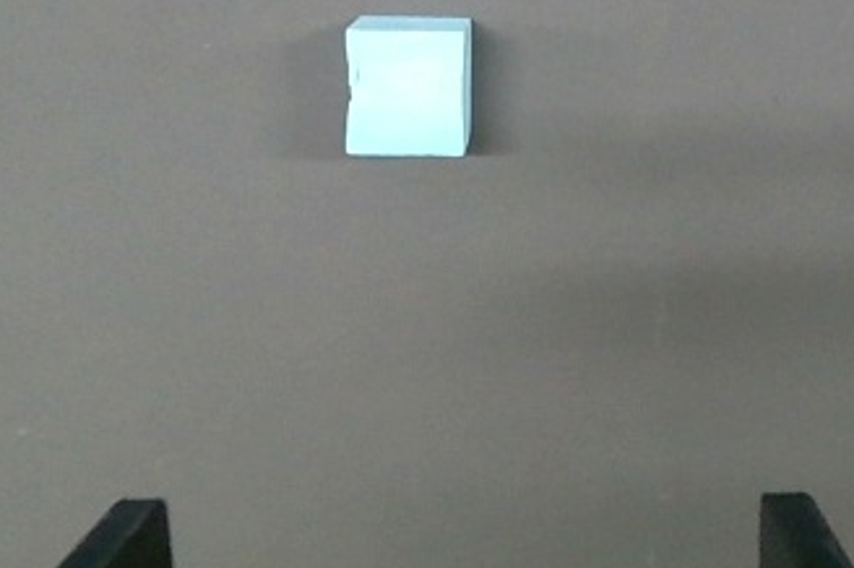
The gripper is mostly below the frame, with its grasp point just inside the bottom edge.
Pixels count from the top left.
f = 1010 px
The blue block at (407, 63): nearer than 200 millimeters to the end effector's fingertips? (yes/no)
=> No.
